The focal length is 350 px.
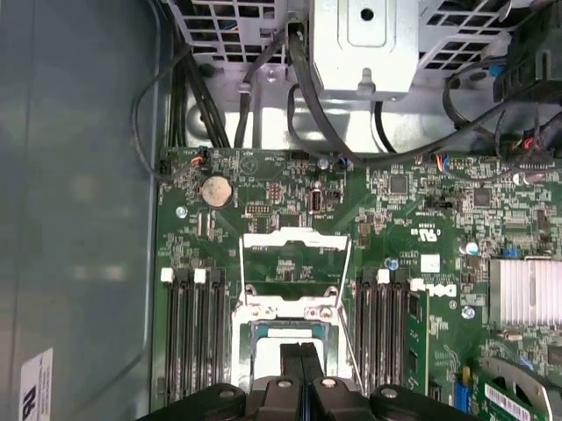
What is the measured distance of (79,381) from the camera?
0.486ft

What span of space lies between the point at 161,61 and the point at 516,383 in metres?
0.29

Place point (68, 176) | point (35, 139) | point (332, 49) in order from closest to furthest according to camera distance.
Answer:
point (35, 139), point (68, 176), point (332, 49)

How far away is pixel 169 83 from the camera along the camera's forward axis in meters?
0.25

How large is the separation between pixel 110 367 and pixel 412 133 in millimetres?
240

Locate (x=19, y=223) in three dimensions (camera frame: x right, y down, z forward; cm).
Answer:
(-8.2, 0.3, 10.9)

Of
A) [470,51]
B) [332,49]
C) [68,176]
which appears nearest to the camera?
[68,176]

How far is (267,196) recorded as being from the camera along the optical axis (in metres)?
0.23

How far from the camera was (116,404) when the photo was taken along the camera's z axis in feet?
0.60

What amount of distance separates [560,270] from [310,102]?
20.3 centimetres

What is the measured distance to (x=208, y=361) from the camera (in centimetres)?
22.8

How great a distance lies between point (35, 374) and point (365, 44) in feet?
0.61

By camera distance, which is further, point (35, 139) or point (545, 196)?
point (545, 196)

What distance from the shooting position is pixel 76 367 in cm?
14.5

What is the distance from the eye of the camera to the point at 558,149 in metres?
0.23

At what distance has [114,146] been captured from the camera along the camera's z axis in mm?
175

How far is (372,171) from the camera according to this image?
0.24m

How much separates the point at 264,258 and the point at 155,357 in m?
0.10

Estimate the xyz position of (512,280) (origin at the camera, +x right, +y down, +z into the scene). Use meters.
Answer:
(0.152, 0.043, 0.225)

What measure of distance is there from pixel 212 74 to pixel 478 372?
26.9 centimetres

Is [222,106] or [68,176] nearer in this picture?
[68,176]

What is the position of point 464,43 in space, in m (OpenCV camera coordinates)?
(0.113, -0.105, 0.211)

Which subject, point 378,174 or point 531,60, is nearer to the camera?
point 531,60
